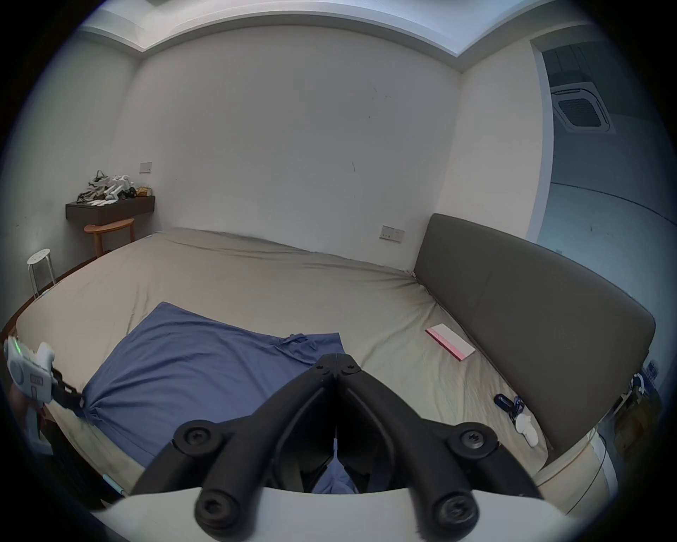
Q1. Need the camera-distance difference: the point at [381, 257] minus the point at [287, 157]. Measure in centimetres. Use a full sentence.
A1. From the camera, the point at [381, 257] is more distant than the point at [287, 157] by 30.6 centimeters.

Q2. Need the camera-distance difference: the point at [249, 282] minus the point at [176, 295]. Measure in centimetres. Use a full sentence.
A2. From the camera, the point at [249, 282] is more distant than the point at [176, 295] by 24.3 centimeters.

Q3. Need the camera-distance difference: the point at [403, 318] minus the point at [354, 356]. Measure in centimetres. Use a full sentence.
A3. From the camera, the point at [403, 318] is more distant than the point at [354, 356] by 27.1 centimeters.

